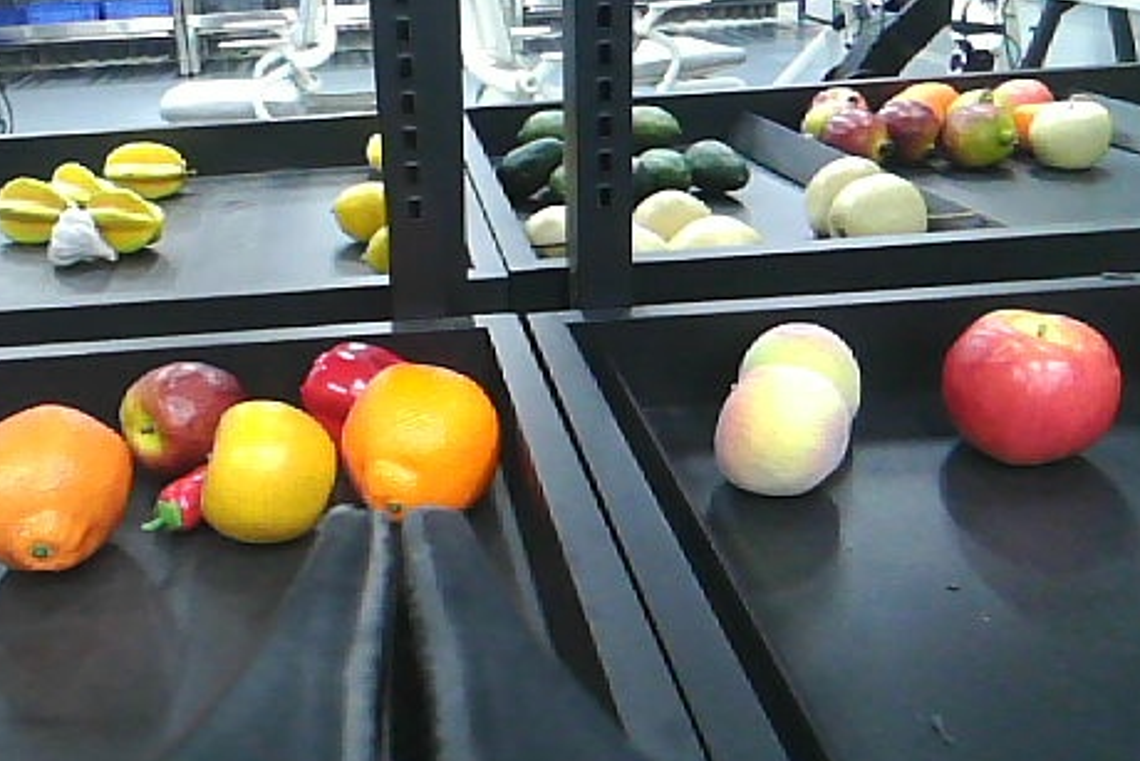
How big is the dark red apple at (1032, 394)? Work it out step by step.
Physical span ≈ 9.2 cm
Endpoints: (1032, 311), (1032, 462)
Span in the image = 462 - 311 = 151 px
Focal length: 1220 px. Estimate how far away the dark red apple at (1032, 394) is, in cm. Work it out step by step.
Distance = focal length * physical span / span in the image = 1220 * 9.2 / 151 = 74.3 cm
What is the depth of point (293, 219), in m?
1.394
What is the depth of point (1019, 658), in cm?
57.6
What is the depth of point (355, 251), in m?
1.254
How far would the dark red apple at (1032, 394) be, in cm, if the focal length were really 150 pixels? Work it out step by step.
Distance = focal length * physical span / span in the image = 150 * 9.2 / 151 = 9.1 cm
